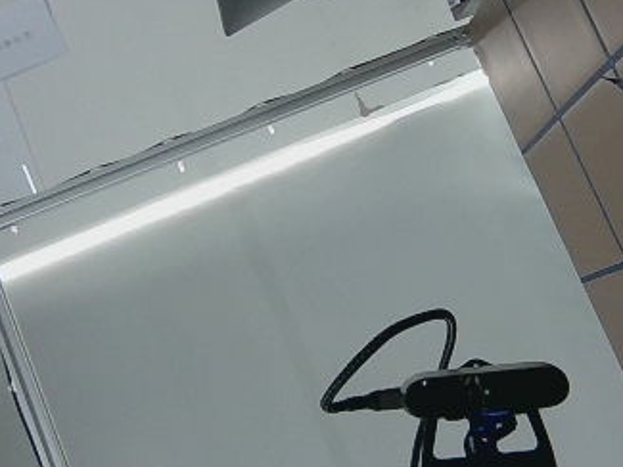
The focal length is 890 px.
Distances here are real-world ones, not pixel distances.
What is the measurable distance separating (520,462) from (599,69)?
77.3 centimetres

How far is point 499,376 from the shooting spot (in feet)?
1.526

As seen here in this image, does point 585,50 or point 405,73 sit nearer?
point 585,50

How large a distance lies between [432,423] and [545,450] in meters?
0.059

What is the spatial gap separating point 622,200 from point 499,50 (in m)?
0.365

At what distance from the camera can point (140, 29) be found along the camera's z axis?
9.016 ft

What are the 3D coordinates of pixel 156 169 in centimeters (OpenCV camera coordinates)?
(-26.4, -11.0, 153.6)

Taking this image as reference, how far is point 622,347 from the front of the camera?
4.707 feet

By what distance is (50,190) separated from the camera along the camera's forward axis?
1.531 m

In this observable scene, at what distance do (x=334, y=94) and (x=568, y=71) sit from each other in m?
0.473

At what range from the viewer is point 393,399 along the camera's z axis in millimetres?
491

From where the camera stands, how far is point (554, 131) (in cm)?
133.3

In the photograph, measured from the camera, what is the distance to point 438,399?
1.522 ft

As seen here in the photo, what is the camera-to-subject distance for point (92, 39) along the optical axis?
2.750 metres

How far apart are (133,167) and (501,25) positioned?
652mm

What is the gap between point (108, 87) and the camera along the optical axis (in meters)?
2.728

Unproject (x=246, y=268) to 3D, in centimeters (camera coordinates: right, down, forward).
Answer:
(-18.7, 10.2, 258.2)

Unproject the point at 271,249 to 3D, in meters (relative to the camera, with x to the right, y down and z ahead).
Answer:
(-0.116, 0.047, 2.588)

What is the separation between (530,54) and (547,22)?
10.4cm
